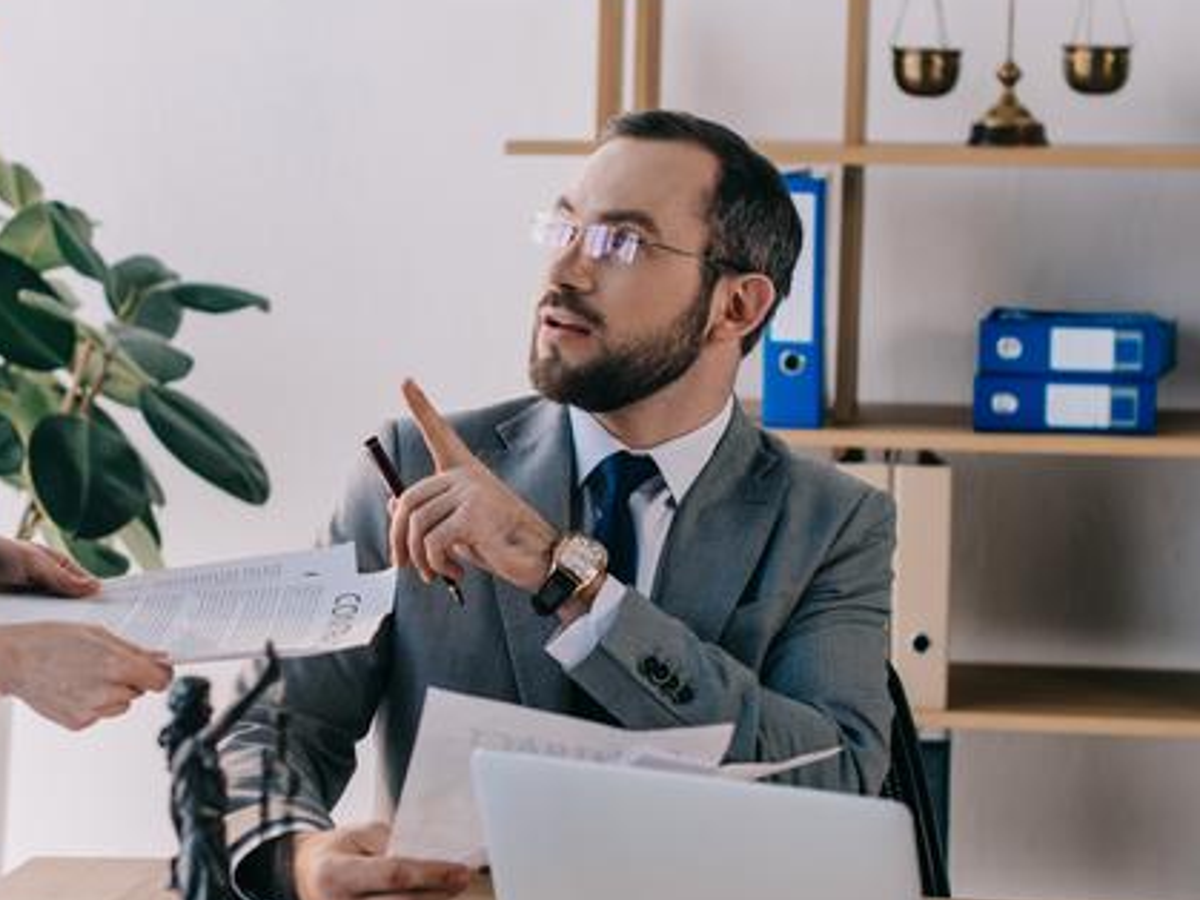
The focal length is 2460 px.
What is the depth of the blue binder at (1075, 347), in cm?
341.3
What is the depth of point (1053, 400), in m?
3.418
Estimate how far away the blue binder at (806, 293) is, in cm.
342.4
